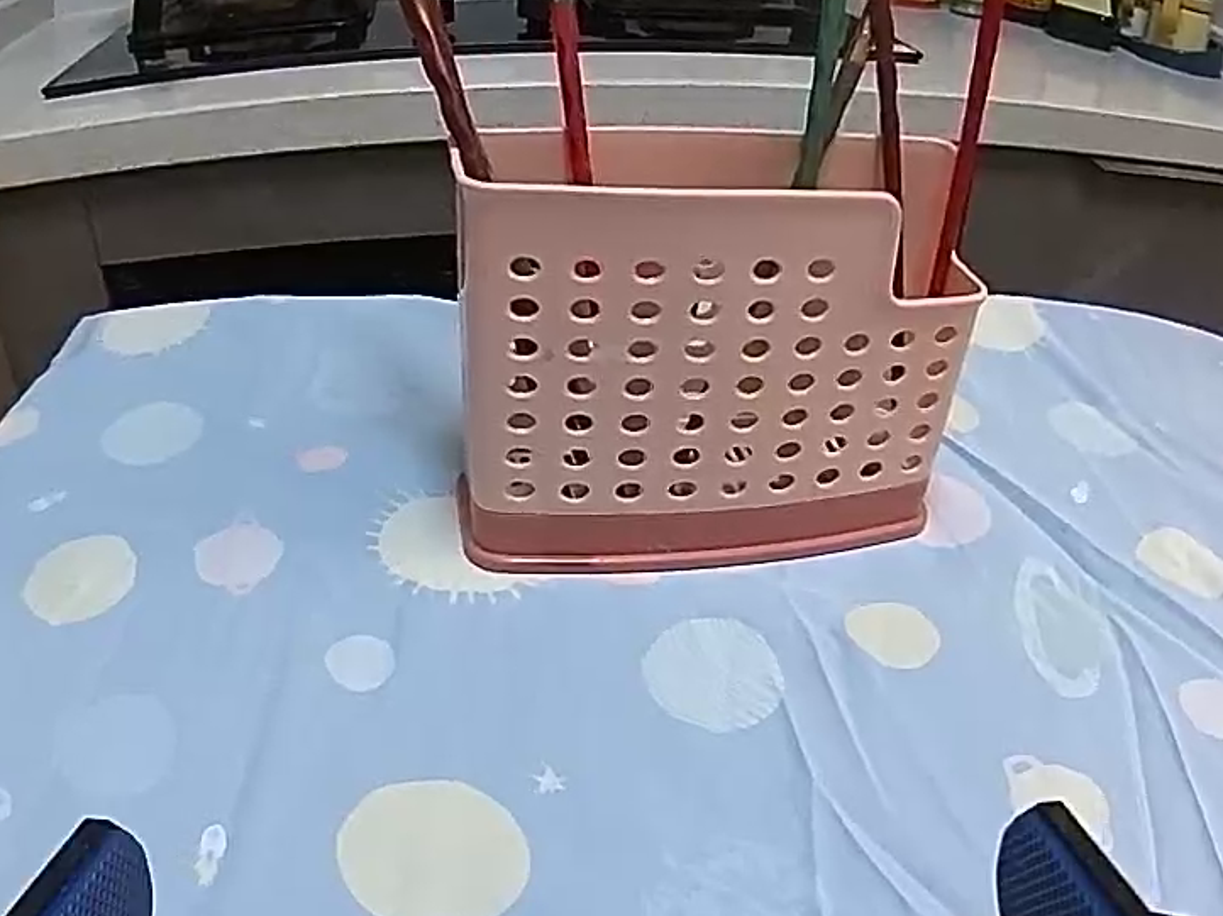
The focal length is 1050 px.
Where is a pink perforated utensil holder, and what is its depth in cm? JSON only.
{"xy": [698, 371], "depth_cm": 33.8}
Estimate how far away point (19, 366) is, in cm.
79.3
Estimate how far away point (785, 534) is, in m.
0.390
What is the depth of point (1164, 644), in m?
0.352
